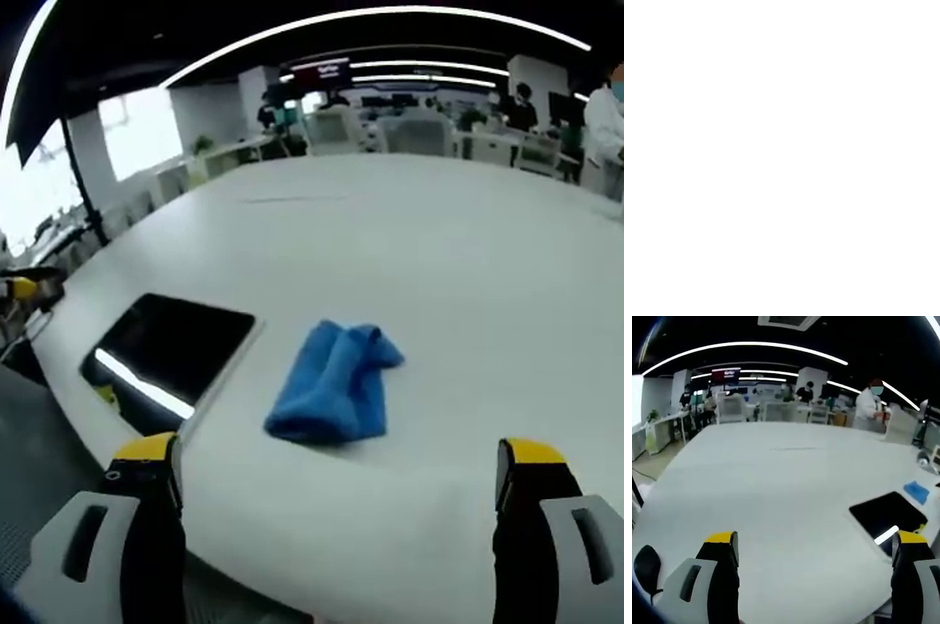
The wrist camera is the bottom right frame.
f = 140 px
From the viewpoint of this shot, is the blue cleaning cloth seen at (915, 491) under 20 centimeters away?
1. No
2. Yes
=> 1.
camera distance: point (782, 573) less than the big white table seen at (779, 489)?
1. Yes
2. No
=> 1.
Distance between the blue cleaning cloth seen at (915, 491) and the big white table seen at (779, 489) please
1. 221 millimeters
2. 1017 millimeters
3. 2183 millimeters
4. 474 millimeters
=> 4.
